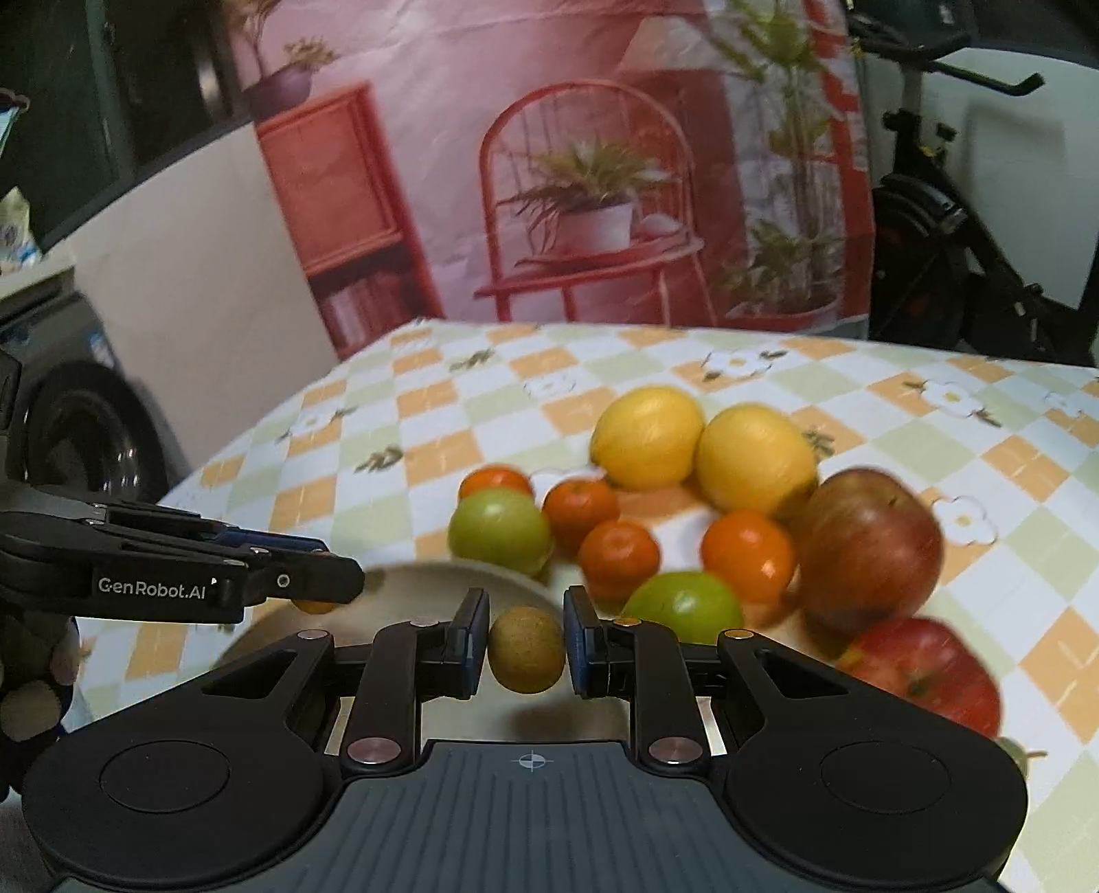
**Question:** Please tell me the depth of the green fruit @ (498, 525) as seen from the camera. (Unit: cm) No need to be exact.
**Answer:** 23 centimetres

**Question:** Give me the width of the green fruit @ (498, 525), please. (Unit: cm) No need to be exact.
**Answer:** 5 centimetres

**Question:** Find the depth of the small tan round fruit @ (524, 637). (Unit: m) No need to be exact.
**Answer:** 0.13 metres

